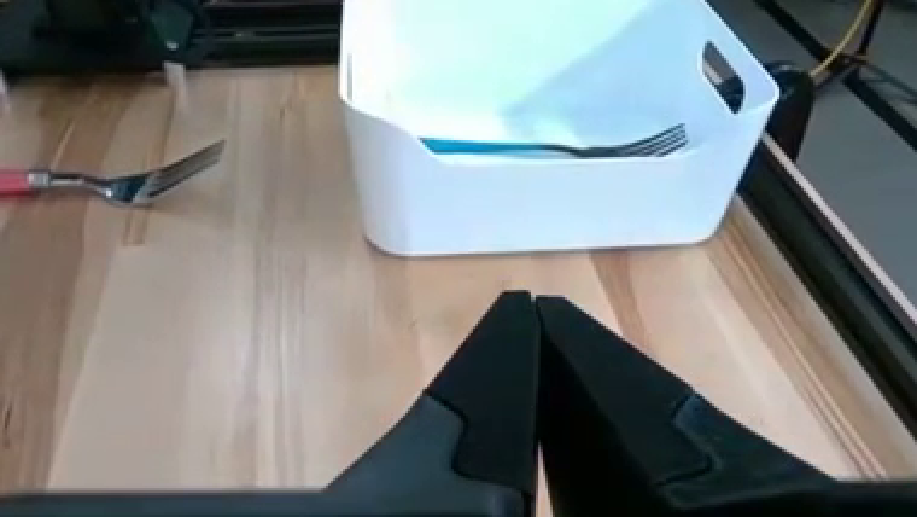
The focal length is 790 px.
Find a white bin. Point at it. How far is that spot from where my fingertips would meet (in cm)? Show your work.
Where the fingertips would meet: at (543, 323), depth ~ 10.9 cm
White bin: at (541, 117), depth ~ 46.7 cm
Forward = object depth - fingertip depth = 46.7 - 10.9 = 35.8 cm
Right of the fingertips ~ 3.4 cm
Down from the fingertips ~ -6.1 cm
Distance = sqrt(forward**2 + right**2 + down**2) = sqrt(35.8**2 + 3.4**2 + (-6.1)**2) = 36.5 cm
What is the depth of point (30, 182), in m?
0.392
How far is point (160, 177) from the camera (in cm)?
40.6
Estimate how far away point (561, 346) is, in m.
0.086
